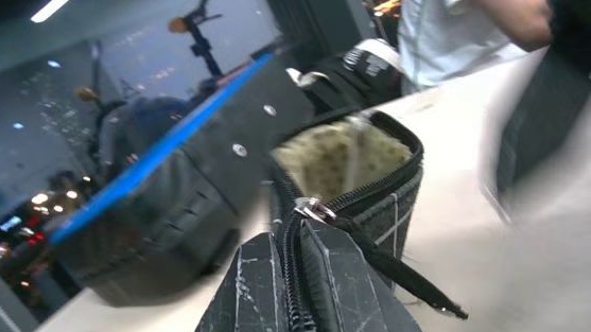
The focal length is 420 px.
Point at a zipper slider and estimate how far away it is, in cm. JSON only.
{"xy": [309, 207], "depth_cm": 10.8}
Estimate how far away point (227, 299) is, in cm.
6.7
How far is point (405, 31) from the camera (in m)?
0.900
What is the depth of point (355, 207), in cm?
12.2
